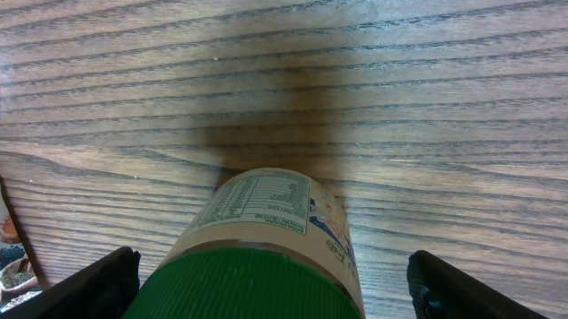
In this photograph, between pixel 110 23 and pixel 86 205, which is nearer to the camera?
pixel 110 23

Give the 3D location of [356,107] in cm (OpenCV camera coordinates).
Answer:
(3.0, -2.1, 11.8)

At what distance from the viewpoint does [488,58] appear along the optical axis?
0.108 metres

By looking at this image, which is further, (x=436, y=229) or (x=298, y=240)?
(x=436, y=229)

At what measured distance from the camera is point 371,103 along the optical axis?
0.385 ft

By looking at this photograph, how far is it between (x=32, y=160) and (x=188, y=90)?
0.302ft

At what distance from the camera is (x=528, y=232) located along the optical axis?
128 millimetres

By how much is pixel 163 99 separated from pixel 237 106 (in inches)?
1.29

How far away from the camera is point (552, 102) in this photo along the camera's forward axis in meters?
0.111

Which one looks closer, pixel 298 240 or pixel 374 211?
pixel 298 240

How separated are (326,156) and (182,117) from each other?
6.5 cm

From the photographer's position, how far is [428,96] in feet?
0.376

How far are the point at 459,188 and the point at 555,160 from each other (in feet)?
0.121

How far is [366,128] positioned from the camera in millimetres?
121

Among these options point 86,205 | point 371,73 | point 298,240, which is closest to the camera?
point 298,240

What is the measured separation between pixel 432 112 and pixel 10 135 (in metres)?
0.194

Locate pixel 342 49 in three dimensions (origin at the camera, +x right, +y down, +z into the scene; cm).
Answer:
(2.3, -4.3, 11.2)

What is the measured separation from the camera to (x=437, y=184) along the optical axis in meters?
0.125

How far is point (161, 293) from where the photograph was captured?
0.212 feet

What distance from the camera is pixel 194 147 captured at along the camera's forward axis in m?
0.131

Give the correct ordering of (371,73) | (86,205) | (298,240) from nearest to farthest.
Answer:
(298,240)
(371,73)
(86,205)

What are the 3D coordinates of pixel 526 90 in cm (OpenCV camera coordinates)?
(9.2, -2.6, 11.0)

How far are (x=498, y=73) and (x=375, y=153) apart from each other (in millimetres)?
54
